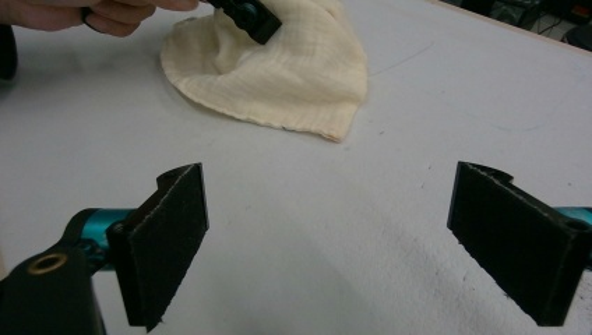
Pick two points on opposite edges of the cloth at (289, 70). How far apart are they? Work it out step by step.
Real size: about 17.2 cm
Edges: (164, 70), (366, 70)
Size in the image = 366 - 164 = 202 px
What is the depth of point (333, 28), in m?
0.230
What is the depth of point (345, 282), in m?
0.144
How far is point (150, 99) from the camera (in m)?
0.241
